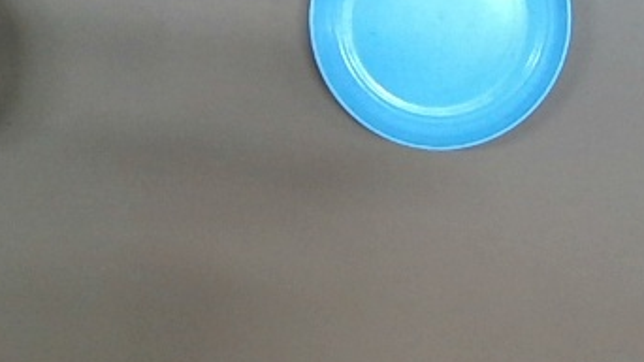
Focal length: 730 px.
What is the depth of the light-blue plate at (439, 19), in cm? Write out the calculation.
Physical span ~ 19.8 cm
Edges: (309, 18), (569, 18)
Span in pixels = 569 - 309 = 260 px
Distance = focal length * physical span / span in pixels = 730 * 19.8 / 260 = 55.6 cm
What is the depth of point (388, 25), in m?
0.57
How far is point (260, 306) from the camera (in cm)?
62.3
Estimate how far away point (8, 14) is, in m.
0.58
